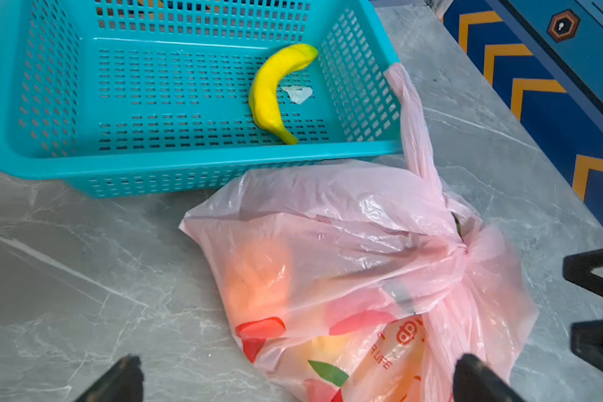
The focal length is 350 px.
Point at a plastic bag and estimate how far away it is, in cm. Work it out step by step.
Pixel: (368, 279)
Opposite edges: (265, 373), (499, 232)
Apparent size = sqrt((499 - 265)^2 + (373 - 232)^2) = 273 px
Real size ≈ 20.1 cm
Distance = focal length * real size / apparent size = 350 * 20.1 / 273 = 25.8 cm
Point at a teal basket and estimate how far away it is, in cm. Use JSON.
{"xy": [138, 26], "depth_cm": 40.3}
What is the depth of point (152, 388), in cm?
26.6
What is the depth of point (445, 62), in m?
0.60
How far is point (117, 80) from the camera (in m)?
0.38
